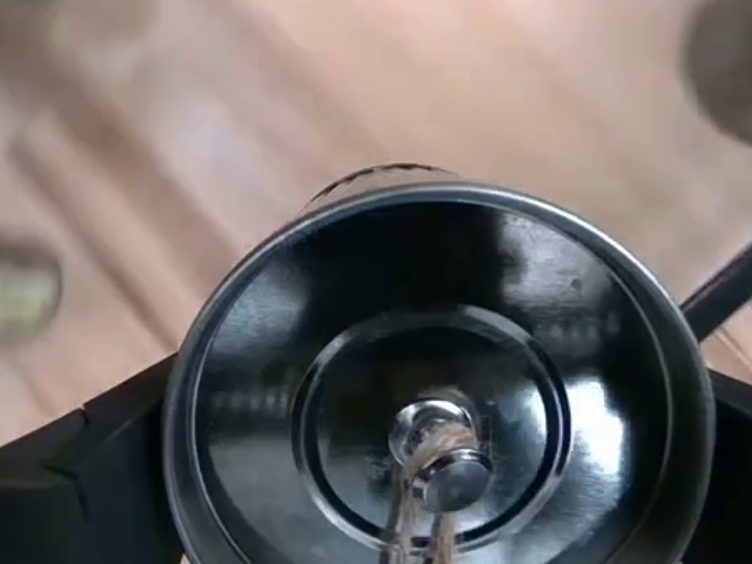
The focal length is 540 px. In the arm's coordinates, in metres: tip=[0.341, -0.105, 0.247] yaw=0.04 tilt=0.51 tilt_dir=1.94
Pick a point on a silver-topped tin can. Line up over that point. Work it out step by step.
Silver-topped tin can: pixel (440, 380)
Spot straight below the gripper: (427, 357)
Error right in the image ≈ 0.004 m
Error up in the image ≈ -0.002 m
Image right, in the arm's axes = (cos(yaw), sin(yaw)) = (cos(0.04), sin(0.04)) = (0.999, 0.040)
Image up, in the arm's axes = (-sin(yaw), cos(yaw)) = (-0.040, 0.999)
Move = error right × image right + error up × image up = 0.004 × (0.999, 0.040) + (-0.002) × (-0.040, 0.999) = (0.004, -0.002) m
New position = tip + move = (0.341, -0.105) + (0.004, -0.002) = (0.345, -0.107) m
Distance to move = √(0.004² + (-0.002)²) = 0.004 m
Lined up to begin with (within 0.02 m)? 0.004 < 0.02, so yes
